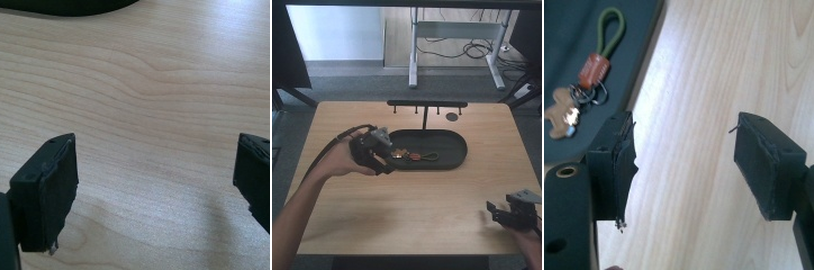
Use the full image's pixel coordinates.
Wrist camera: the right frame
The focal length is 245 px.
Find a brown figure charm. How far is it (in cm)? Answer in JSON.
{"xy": [560, 113], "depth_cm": 26.8}
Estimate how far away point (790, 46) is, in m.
0.282
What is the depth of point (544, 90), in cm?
27.6
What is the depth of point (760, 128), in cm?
9.3
